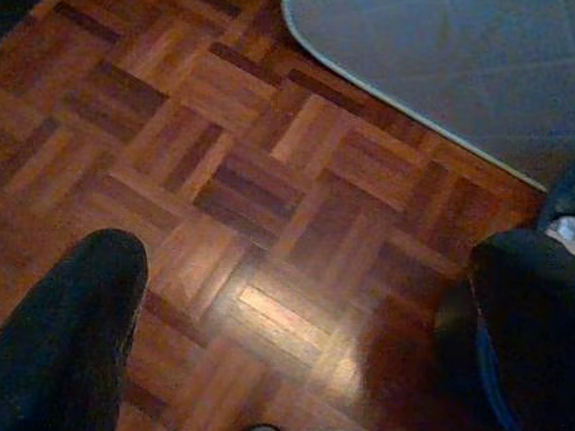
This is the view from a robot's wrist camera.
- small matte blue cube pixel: No small matte blue cube visible
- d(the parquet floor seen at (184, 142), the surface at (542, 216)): 46.8cm
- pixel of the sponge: No sponge in this image
